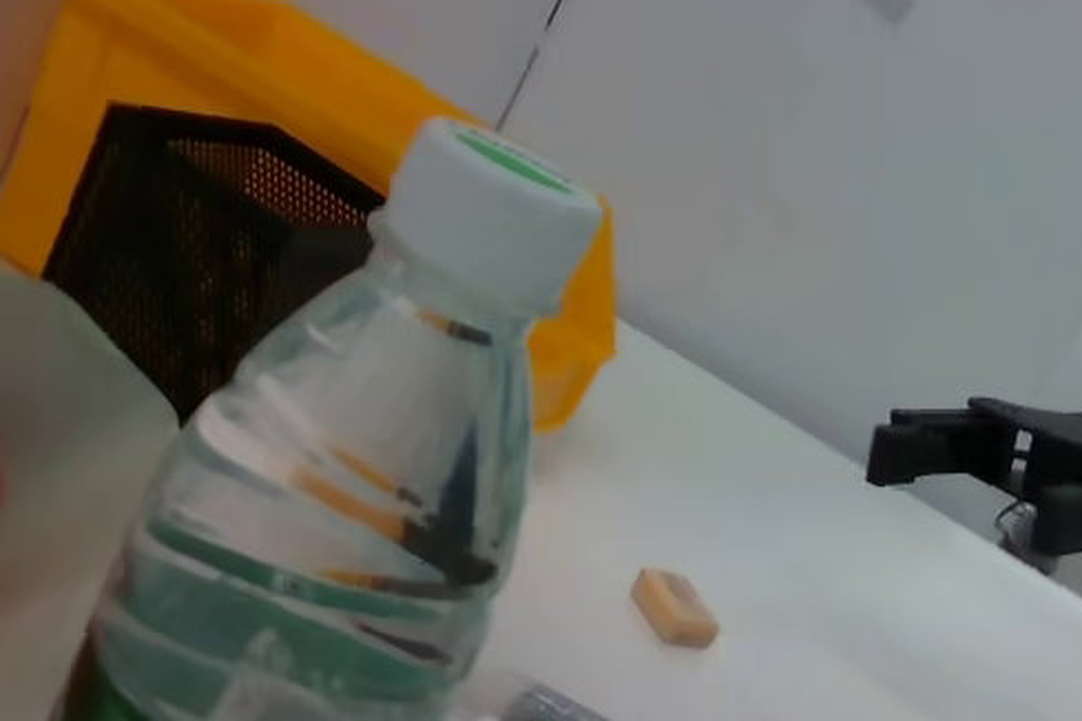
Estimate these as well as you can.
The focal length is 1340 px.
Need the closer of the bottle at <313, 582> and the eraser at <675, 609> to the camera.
The bottle
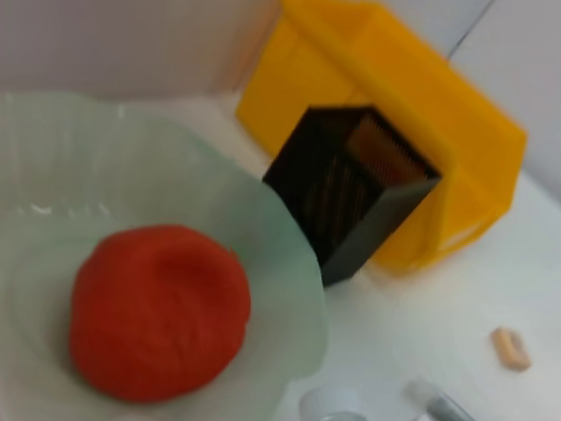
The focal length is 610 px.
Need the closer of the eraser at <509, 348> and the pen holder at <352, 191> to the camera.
The pen holder
